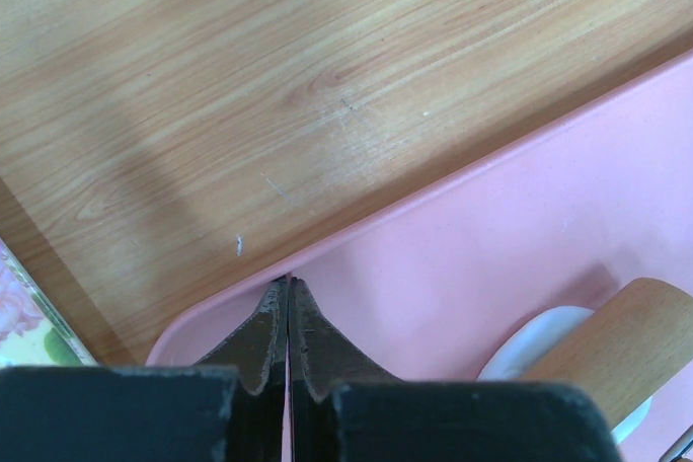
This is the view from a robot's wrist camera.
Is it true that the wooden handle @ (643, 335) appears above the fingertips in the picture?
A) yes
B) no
B

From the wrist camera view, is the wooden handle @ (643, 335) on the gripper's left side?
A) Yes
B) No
B

